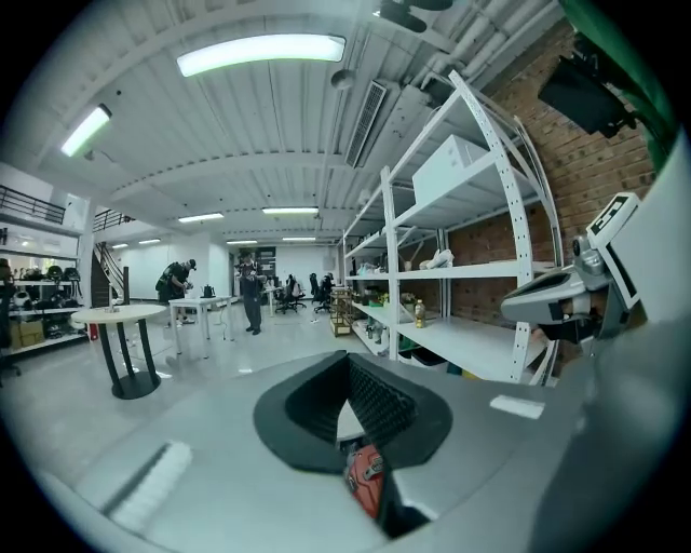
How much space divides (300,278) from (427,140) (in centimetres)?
489.2

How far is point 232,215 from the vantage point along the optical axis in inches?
152.14

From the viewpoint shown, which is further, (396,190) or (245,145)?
(245,145)

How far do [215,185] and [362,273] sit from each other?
129.91 inches

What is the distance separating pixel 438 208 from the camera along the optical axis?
0.949 meters

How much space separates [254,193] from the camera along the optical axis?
10.236 feet

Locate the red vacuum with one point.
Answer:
[367, 481]

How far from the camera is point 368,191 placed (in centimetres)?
213.8

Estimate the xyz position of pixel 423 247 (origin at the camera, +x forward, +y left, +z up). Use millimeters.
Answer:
(1765, -923, 289)

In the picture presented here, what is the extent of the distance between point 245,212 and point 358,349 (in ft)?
13.880

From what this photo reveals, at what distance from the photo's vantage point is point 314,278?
199.82 inches

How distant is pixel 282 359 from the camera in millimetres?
1866

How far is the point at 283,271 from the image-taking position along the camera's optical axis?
5.097 m

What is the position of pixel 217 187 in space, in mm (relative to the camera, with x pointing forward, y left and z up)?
(2585, 2548, 1727)

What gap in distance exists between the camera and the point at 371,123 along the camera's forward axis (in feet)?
4.437

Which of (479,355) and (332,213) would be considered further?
(332,213)

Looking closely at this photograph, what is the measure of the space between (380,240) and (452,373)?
1470 mm

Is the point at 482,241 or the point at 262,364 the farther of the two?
the point at 262,364
